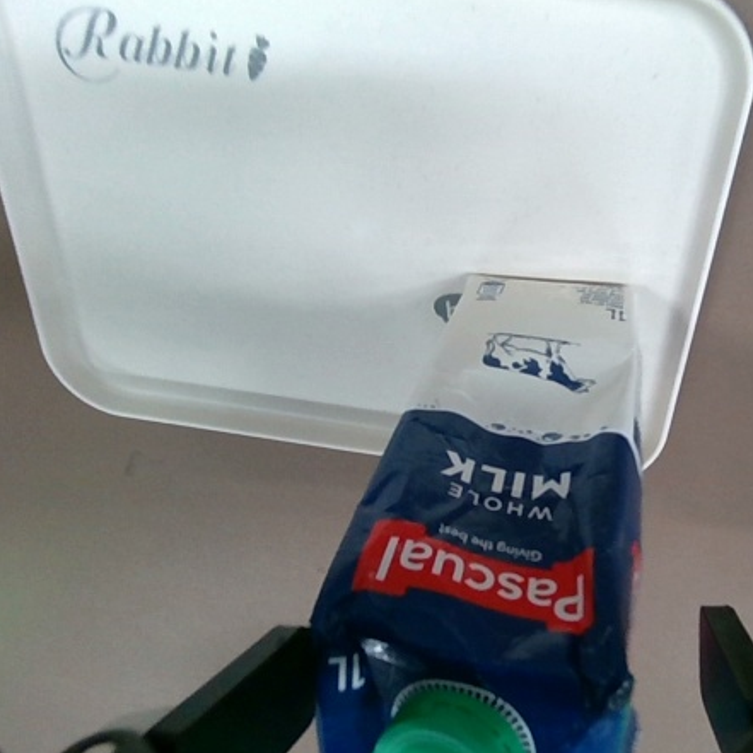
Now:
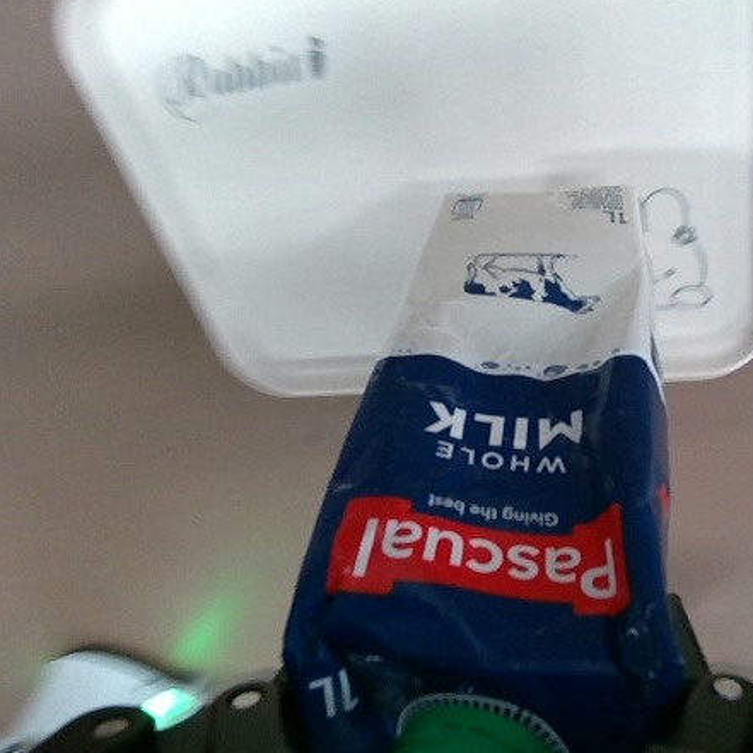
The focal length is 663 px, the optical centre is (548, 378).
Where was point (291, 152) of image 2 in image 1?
[194, 146]
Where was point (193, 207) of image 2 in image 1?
[51, 172]
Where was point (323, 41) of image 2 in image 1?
[268, 43]
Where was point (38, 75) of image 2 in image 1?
out of view
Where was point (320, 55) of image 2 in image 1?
[261, 56]
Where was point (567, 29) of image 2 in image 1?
[530, 111]
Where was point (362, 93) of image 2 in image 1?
[296, 108]
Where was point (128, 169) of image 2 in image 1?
out of view
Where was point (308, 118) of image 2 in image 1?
[225, 116]
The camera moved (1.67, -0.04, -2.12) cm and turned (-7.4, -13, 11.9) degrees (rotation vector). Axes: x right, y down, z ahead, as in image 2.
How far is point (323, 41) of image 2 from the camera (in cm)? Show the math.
Same point in image 1: (268, 43)
Lens distortion: small
Corrected for the turn = (268, 43) rotated by (7.4, 13, -11.9) degrees = (350, 11)
Shift in y = 11 − 41 = -30 px
Pixels from centre = 11 − 378 = -367 px
Depth = (focal length × move down − pixels from centre × move ahead) / shift = (663 × (-0.04) − (-367) × (-2.12)) / (-30) = (-26.52 − 778.04) / (-30) = -804.56 / (-30) = 26.8 cm
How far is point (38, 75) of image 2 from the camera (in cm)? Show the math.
Same point in image 1: out of view, so can't triangulate
Depth ≈ 31.2 cm
